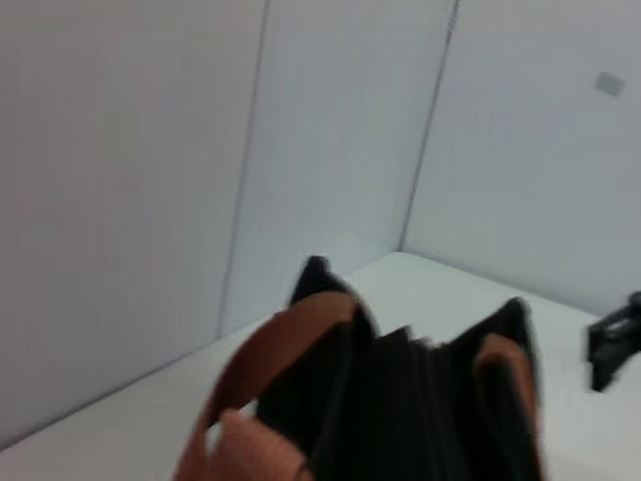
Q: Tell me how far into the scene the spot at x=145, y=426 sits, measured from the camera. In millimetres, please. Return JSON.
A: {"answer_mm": 533}
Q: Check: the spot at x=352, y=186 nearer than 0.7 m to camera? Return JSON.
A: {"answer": false}
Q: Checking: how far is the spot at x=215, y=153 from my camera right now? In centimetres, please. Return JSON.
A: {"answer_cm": 59.5}
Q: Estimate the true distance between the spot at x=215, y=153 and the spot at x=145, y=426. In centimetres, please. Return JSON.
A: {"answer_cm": 21.1}
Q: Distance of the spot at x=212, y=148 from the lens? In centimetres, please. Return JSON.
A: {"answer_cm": 58.9}
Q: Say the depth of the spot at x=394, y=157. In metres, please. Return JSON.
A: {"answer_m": 0.920}
